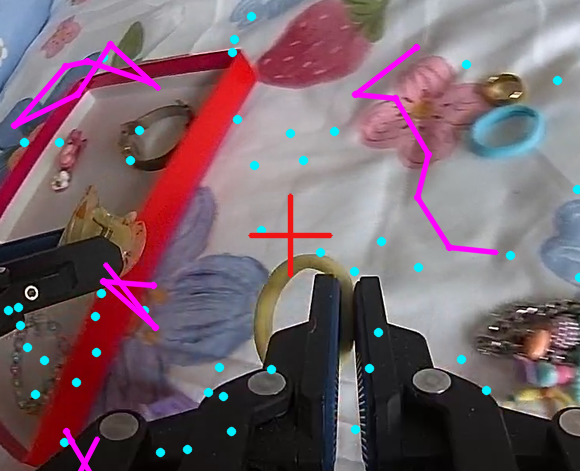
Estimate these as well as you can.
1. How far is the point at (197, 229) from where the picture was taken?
276 mm.
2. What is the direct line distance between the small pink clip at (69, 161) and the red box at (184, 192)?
157 mm.
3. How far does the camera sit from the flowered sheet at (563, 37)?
239 mm.
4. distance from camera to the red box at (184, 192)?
279 mm.
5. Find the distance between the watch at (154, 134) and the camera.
339 mm.
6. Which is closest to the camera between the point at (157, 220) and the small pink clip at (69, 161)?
The point at (157, 220).
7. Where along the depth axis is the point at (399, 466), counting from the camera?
67 mm.
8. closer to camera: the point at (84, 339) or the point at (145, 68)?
The point at (84, 339).
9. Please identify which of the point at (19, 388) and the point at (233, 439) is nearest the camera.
The point at (233, 439).
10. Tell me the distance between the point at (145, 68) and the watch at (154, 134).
70 mm.
